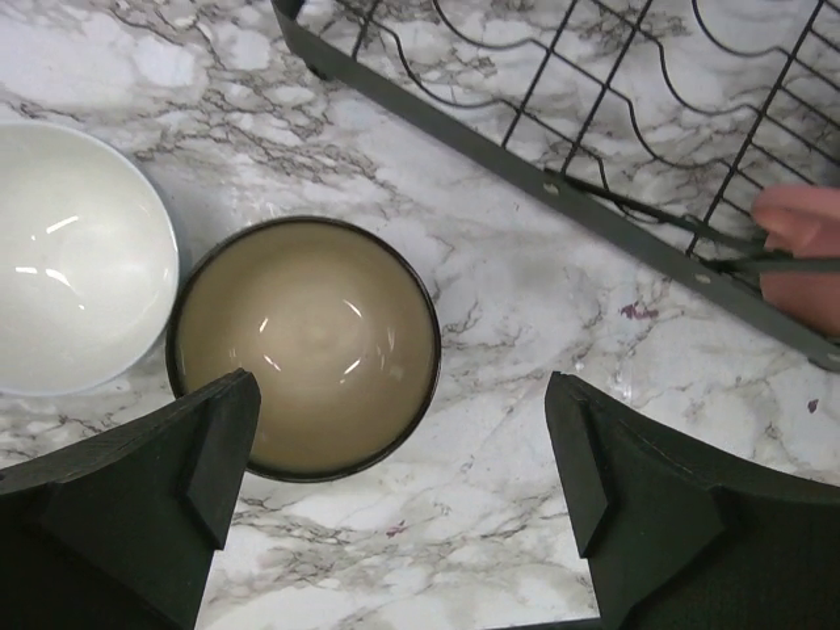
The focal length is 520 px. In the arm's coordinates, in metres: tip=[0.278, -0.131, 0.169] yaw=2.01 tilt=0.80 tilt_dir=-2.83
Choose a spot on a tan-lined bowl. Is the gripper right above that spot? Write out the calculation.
Tan-lined bowl: at (307, 302)
Where the gripper would land: (380, 336)
Error right in the image ≈ -0.039 m
Error up in the image ≈ 0.018 m
Image right, in the arm's axes = (cos(yaw), sin(yaw)) = (cos(2.01), sin(2.01)) = (-0.425, 0.905)
Image up, in the arm's axes = (-sin(yaw), cos(yaw)) = (-0.905, -0.425)
Move = error right × image right + error up × image up = -0.039 × (-0.425, 0.905) + 0.018 × (-0.905, -0.425) = (0.000, -0.043) m
Target = tip + move = (0.278, -0.131) + (0.000, -0.043) = (0.278, -0.174) m
Length of the move = √(0.000² + (-0.043)²) = 0.043 m
Lined up (within 0.02 m)? 0.043 ≥ 0.02, so no
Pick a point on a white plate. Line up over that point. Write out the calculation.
White plate: at (88, 250)
Where the gripper would land: (380, 336)
Error right in the image ≈ -0.151 m
Error up in the image ≈ 0.046 m
Image right, in the arm's axes = (cos(yaw), sin(yaw)) = (cos(2.01), sin(2.01)) = (-0.425, 0.905)
Image up, in the arm's axes = (-sin(yaw), cos(yaw)) = (-0.905, -0.425)
Move = error right × image right + error up × image up = -0.151 × (-0.425, 0.905) + 0.046 × (-0.905, -0.425) = (0.023, -0.156) m
Target = tip + move = (0.278, -0.131) + (0.023, -0.156) = (0.301, -0.287) m
Length of the move = √(0.023² + (-0.156)²) = 0.158 m
Lined up to begin with (within 0.02 m)? 0.158 ≥ 0.02, so no
